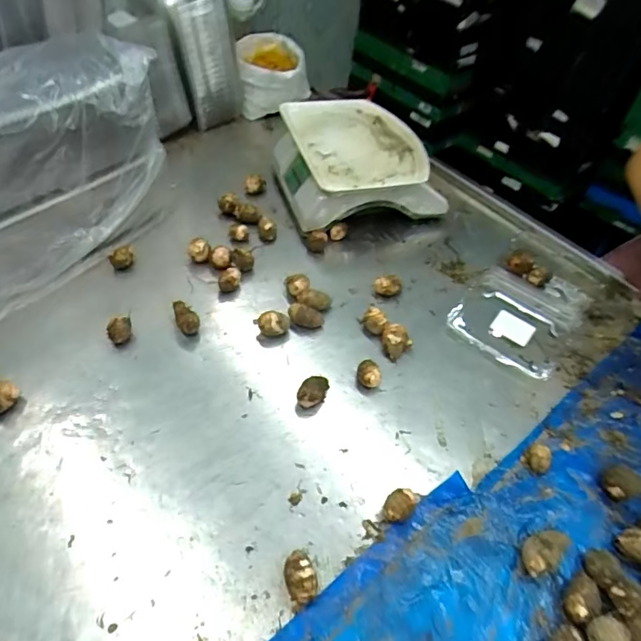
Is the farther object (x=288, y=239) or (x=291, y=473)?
(x=288, y=239)

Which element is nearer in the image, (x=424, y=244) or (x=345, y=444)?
(x=345, y=444)

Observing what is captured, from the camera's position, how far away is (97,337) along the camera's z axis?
725mm

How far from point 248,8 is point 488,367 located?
0.965 metres

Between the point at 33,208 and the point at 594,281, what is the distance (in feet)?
2.956

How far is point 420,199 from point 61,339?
0.624 m

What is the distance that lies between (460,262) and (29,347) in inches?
27.55

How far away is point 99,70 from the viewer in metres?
0.687

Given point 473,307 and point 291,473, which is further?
point 473,307

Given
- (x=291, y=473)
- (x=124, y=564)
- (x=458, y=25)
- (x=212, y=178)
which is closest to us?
(x=124, y=564)

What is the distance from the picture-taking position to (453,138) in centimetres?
144.4

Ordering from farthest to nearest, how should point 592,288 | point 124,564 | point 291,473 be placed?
point 592,288, point 291,473, point 124,564

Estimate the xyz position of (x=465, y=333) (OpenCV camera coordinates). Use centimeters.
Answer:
(22.9, 2.0, 78.9)

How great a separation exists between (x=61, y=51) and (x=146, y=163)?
17.9 centimetres

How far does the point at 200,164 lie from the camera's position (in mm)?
1073

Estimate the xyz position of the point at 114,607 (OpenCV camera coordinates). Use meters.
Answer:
(-0.211, 0.293, 0.511)

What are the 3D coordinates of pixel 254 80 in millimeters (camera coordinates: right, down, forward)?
(-142, -513, 1070)

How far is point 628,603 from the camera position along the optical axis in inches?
20.08

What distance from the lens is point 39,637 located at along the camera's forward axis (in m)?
0.491

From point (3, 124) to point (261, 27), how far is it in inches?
32.38

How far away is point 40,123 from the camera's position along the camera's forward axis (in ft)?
2.104

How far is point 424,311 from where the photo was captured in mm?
808

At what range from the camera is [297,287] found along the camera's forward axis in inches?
31.08
